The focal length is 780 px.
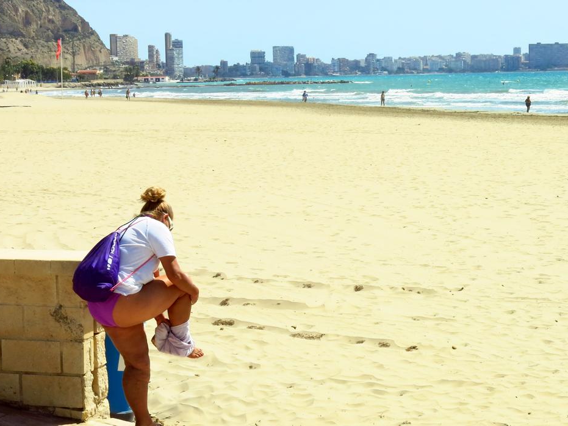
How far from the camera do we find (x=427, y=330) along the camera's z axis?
6050 mm

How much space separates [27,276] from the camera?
4.21 meters

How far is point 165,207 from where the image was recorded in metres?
3.90

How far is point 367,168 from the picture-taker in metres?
15.4

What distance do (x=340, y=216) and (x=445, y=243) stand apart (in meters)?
1.99

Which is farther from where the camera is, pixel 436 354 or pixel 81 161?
pixel 81 161

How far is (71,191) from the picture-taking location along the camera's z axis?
41.2 feet

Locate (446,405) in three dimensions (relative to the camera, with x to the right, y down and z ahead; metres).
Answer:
(0.98, 1.16, 4.66)

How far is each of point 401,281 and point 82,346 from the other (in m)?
3.89

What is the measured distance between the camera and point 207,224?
32.9ft

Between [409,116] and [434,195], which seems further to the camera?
[409,116]

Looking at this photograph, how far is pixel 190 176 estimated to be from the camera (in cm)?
1433

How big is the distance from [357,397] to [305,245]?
13.2ft

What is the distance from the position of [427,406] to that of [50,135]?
780 inches

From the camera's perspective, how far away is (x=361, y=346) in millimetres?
5759

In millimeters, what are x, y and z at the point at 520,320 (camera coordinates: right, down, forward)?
(1914, 873, 6248)

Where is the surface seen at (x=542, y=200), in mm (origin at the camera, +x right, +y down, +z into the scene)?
(3892, -189, 11610)

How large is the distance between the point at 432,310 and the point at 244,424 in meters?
2.57

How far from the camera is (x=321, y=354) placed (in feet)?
18.4

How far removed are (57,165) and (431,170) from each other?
7.42 metres

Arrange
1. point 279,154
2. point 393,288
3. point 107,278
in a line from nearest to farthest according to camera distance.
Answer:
1. point 107,278
2. point 393,288
3. point 279,154

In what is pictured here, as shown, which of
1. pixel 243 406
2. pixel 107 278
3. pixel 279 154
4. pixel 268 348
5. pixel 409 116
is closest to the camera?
pixel 107 278

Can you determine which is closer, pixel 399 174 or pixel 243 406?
pixel 243 406
